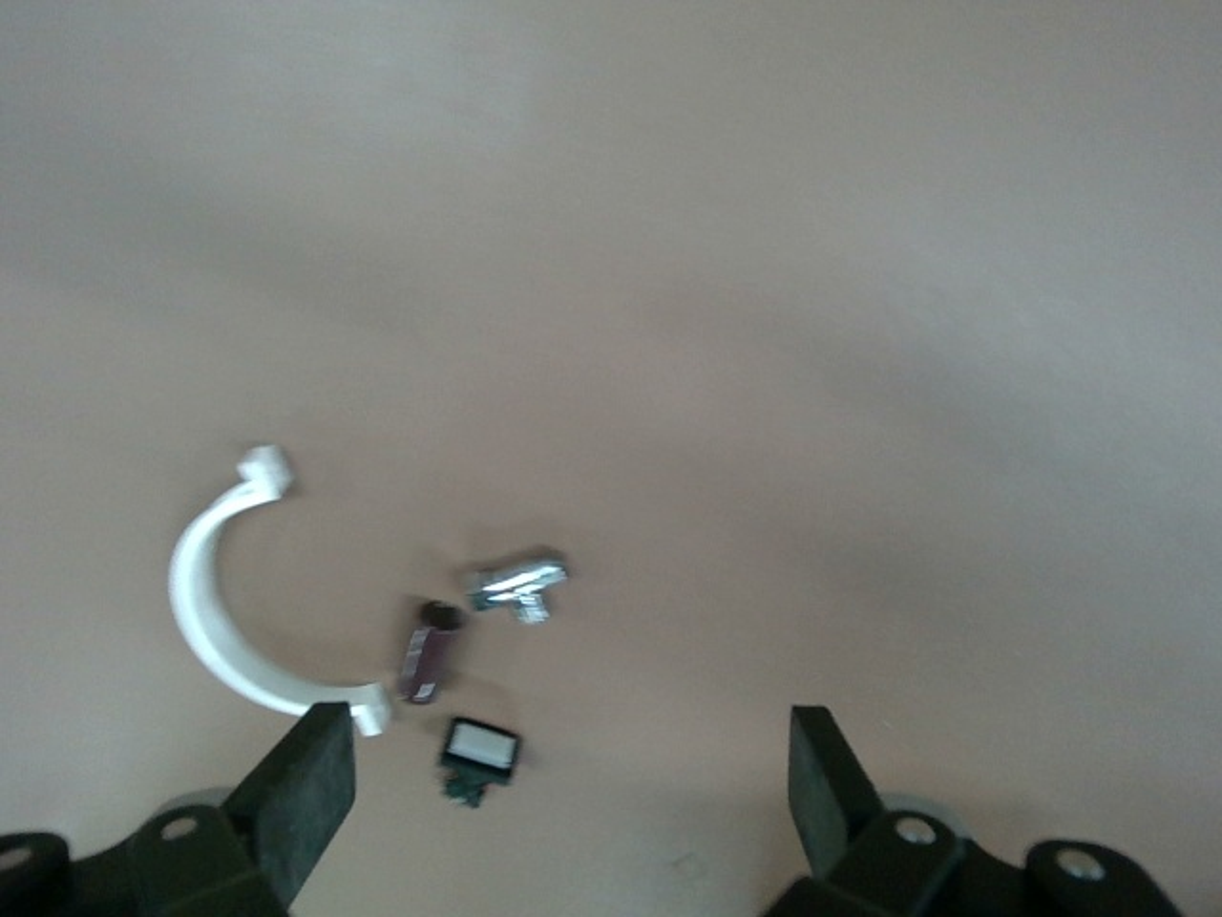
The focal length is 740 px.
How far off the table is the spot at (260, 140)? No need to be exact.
0 centimetres
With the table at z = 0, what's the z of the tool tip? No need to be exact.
28 centimetres
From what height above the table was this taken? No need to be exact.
41 centimetres
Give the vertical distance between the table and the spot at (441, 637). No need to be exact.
2 centimetres
